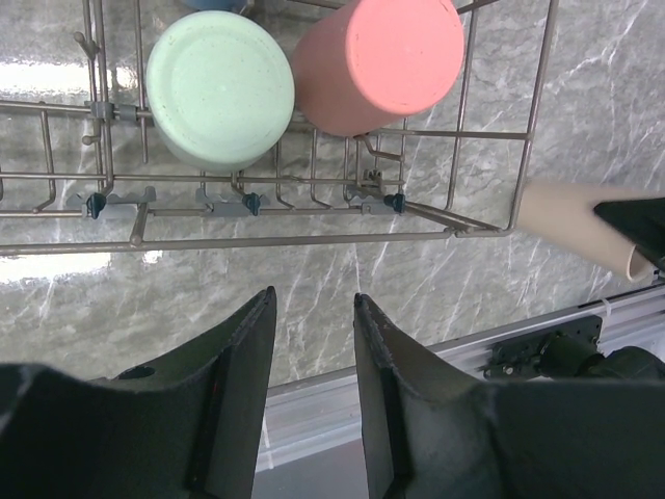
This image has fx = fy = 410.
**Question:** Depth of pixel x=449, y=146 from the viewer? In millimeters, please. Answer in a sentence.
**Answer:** Seen from the camera, pixel x=449, y=146 lies at a depth of 423 mm.

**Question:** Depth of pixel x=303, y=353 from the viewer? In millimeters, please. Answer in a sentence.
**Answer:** Seen from the camera, pixel x=303, y=353 lies at a depth of 424 mm.

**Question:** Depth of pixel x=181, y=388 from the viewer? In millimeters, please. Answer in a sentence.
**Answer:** Seen from the camera, pixel x=181, y=388 lies at a depth of 63 mm.

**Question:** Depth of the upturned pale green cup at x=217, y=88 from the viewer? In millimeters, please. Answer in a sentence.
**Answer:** Seen from the camera, the upturned pale green cup at x=217, y=88 lies at a depth of 167 mm.

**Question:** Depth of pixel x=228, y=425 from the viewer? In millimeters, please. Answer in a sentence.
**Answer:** Seen from the camera, pixel x=228, y=425 lies at a depth of 86 mm.

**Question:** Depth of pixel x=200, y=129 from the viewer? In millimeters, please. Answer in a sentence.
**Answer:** Seen from the camera, pixel x=200, y=129 lies at a depth of 169 mm.

